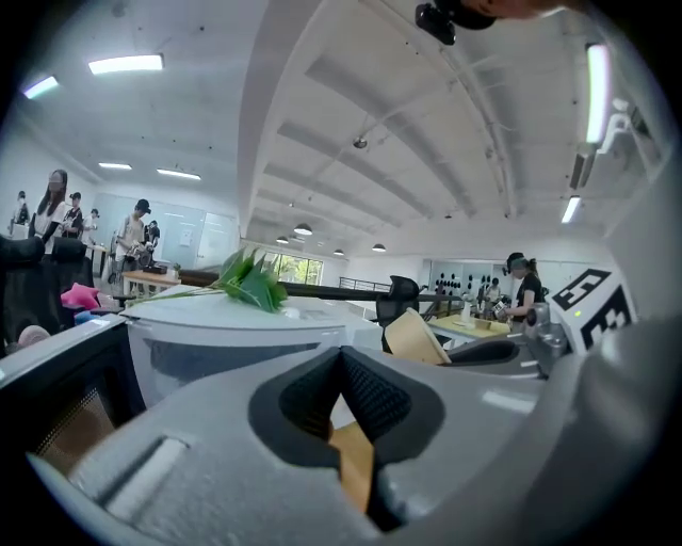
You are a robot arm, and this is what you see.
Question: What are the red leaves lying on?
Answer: The leaves are green, on a white surface.

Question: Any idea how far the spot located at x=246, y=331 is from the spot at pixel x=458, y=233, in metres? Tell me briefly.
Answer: Best guess: 6.11 m.

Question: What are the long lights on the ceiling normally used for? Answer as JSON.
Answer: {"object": "ceiling lights", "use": "lighting up the room"}

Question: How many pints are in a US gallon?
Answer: 8 pints

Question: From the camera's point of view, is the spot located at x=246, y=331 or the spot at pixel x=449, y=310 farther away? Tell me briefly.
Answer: Looks like the spot at pixel x=449, y=310.

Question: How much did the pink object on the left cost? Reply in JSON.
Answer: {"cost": null, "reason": "The photo doesn't show its price."}

